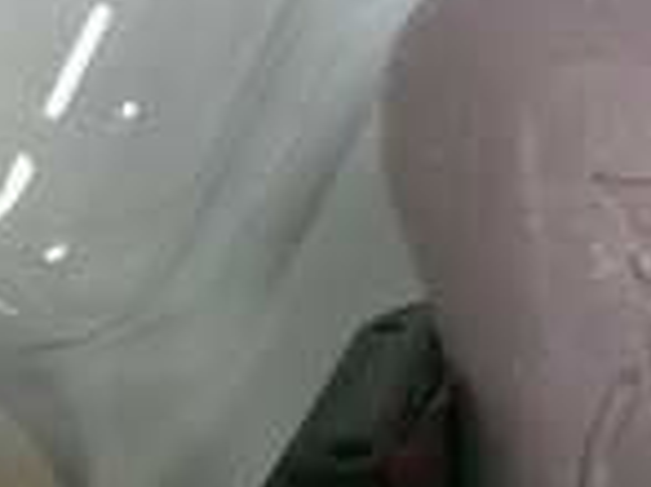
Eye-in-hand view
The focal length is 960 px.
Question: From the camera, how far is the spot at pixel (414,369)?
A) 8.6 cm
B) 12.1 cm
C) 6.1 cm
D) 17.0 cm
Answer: A

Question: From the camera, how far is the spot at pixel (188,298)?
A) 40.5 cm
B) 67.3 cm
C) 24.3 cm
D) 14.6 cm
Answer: D

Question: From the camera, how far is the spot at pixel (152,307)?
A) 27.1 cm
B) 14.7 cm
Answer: B

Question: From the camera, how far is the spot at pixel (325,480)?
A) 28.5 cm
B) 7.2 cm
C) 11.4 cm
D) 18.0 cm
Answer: B

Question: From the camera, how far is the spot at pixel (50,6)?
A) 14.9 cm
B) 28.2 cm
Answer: A

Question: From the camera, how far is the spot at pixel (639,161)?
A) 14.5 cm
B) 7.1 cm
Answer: B

